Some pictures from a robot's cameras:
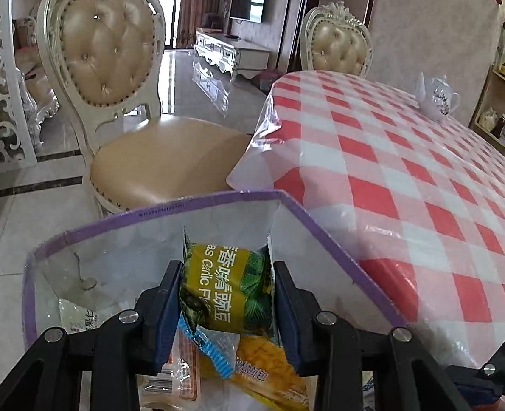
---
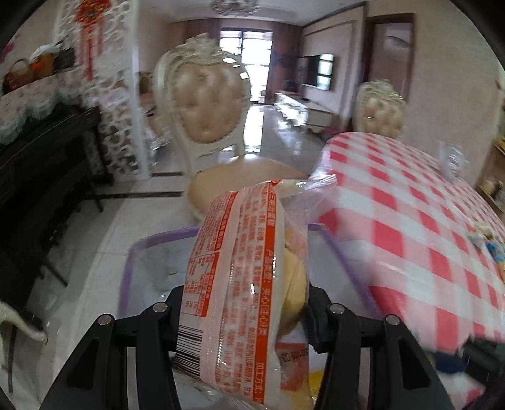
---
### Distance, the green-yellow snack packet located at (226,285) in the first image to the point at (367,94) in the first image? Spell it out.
Seventy-four centimetres.

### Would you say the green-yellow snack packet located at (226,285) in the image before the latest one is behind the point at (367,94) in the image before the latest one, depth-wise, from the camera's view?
No.

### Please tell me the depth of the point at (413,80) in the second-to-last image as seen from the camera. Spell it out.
One hundred thirty-four centimetres.

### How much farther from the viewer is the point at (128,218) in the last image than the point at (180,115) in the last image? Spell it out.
Fifty-five centimetres.

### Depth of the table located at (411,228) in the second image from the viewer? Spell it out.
Twenty-four centimetres.

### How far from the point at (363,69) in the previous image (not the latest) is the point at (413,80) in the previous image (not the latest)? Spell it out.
Forty-one centimetres.

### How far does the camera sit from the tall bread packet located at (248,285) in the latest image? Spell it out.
Six centimetres.

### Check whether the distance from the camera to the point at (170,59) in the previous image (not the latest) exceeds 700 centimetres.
No.

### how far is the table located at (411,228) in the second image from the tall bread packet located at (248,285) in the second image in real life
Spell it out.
Thirty-one centimetres.

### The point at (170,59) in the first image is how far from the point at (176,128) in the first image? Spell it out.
Three hundred seventy-nine centimetres.

